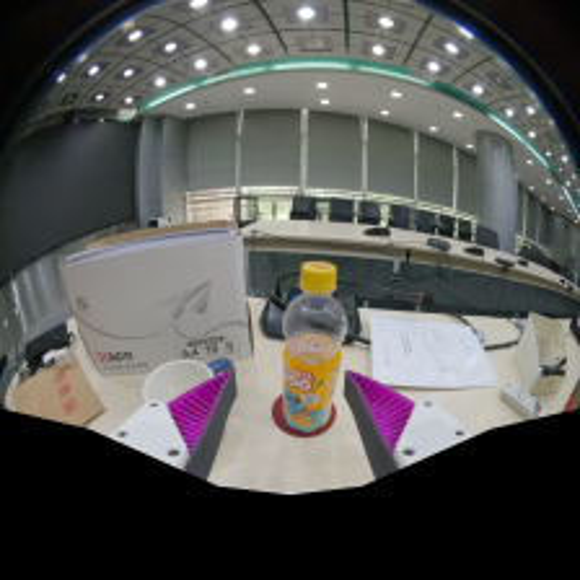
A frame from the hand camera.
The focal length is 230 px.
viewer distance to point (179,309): 0.30 m
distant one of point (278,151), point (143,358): point (278,151)
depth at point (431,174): 4.33 m
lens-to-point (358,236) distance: 1.59 m
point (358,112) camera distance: 3.62 m
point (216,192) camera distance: 4.55 m
